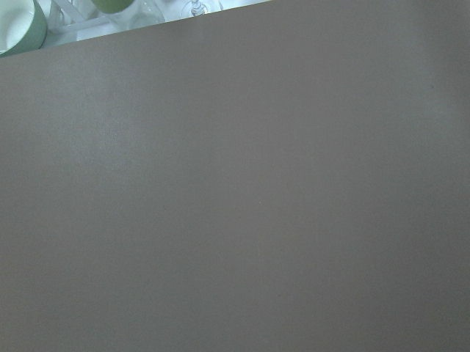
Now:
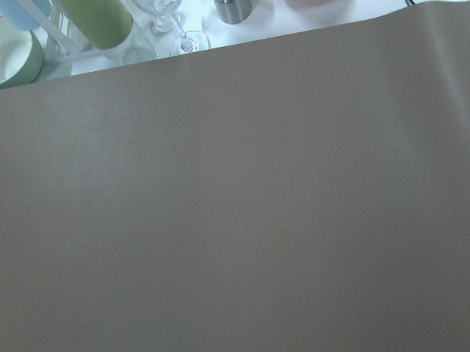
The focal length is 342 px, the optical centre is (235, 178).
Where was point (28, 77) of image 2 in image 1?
[30, 47]
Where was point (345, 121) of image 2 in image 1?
[373, 85]
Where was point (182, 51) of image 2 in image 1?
[193, 15]
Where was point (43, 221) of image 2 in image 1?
[49, 195]
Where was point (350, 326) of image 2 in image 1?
[378, 305]
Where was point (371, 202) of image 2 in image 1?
[402, 172]
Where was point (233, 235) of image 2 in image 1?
[250, 208]
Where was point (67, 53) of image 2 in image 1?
[72, 22]
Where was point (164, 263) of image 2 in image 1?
[177, 238]
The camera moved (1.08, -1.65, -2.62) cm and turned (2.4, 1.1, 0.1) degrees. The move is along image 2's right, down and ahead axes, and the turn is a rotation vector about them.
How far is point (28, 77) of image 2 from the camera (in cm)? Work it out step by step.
In image 1: (30, 47)
Lens distortion: small
Corrected for the turn = (30, 47) rotated by (-2.4, -1.1, -0.1) degrees = (24, 62)
Shift in y = 62 − 77 = -15 px
Pixels from centre = 62 − 178 = -116 px
Depth = (focal length × move down − pixels from centre × move ahead) ÷ shift = (342 × (-1.65) − (-116) × (-2.62)) ÷ (-15) = (-564.3 − 303.92) ÷ (-15) = -868.22 ÷ (-15) = 57.9 cm
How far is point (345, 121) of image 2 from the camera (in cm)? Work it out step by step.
In image 1: (373, 85)
Lens distortion: small
Corrected for the turn = (373, 85) rotated by (-2.4, -1.1, -0.1) degrees = (364, 101)
Shift in y = 101 − 121 = -20 px
Pixels from centre = 101 − 178 = -77 px
Depth = (focal length × move down − pixels from centre × move ahead) ÷ shift = (342 × (-1.65) − (-77) × (-2.62)) ÷ (-20) = (-564.3 − 201.74) ÷ (-20) = -766.04 ÷ (-20) = 38.3 cm
